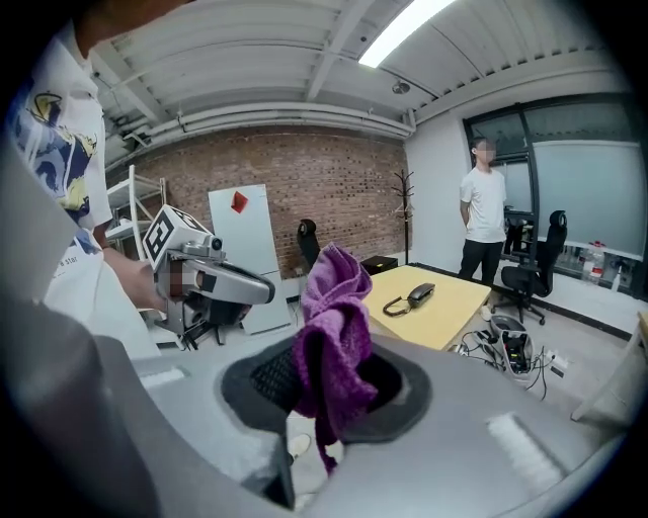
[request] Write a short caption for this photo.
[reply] A gripper holding a cloth in a workspace
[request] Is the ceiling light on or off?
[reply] The ceiling light is on.
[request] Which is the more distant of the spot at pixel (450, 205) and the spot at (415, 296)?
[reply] The spot at pixel (450, 205)
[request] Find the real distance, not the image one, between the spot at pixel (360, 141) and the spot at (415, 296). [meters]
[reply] Approximately 2.61 m
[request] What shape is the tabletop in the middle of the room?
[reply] Rectangular
